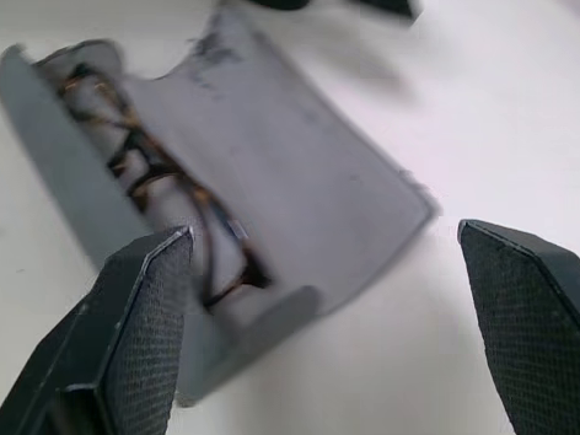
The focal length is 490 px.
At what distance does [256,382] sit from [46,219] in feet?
0.337

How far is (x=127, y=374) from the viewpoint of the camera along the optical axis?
2.53 inches

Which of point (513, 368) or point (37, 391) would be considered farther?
point (513, 368)

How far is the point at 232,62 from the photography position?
26.3 centimetres

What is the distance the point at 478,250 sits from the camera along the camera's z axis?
96mm

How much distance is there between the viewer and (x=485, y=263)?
9.2 cm

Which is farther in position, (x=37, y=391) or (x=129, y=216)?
(x=129, y=216)

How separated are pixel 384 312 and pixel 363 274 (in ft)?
0.058

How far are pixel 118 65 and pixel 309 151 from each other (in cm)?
10.8

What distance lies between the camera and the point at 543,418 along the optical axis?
7.2 cm

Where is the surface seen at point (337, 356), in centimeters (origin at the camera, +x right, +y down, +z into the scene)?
(1.7, 5.0, 17.3)

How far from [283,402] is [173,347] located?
85 mm

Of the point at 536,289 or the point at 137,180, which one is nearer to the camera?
the point at 536,289

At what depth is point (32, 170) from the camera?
0.651 ft

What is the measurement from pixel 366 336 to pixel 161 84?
0.527 ft

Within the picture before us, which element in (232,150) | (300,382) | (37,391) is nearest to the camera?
(37,391)

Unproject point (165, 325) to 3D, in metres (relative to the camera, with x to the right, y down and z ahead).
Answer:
(-0.021, 0.018, 0.081)

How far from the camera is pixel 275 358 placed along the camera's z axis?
0.169 metres

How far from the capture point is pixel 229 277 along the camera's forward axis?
0.177 meters

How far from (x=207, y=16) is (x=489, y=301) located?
26.0cm

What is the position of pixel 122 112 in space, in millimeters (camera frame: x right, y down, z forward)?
(-74, -46, 211)

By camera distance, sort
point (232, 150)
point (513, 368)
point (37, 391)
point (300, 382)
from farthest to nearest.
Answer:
point (232, 150)
point (300, 382)
point (513, 368)
point (37, 391)

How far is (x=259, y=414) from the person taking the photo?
156mm
